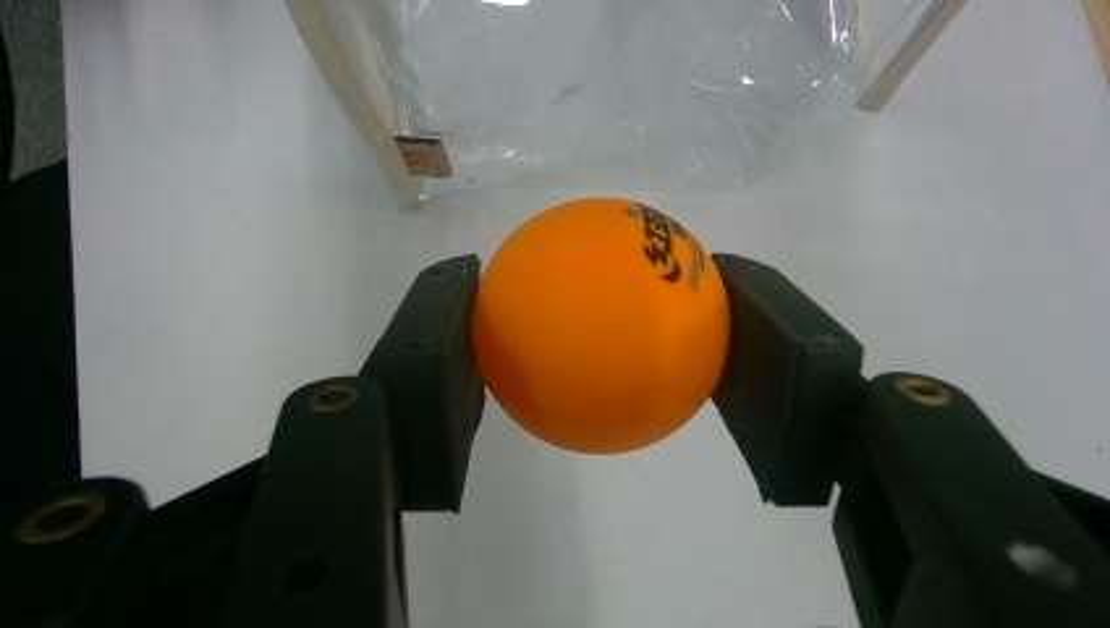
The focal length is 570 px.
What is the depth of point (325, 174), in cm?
27.2
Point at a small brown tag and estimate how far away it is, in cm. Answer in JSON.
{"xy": [422, 150], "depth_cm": 21.6}
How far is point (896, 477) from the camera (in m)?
0.062
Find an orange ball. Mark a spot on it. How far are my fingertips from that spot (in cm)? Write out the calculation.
Where the fingertips would meet: pixel (599, 346), depth ≈ 11.2 cm
Orange ball: pixel (598, 333), depth ≈ 8.3 cm
Ahead = object depth - fingertip depth = 8.3 - 11.2 = -2.9 cm
Right of the fingertips ≈ -0.2 cm
Down from the fingertips ≈ -0.4 cm
Total distance = √(ahead² + right² + down²) = √((-2.9)² + (-0.2)² + (-0.4)²) = 2.9 cm
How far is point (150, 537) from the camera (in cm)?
5.9
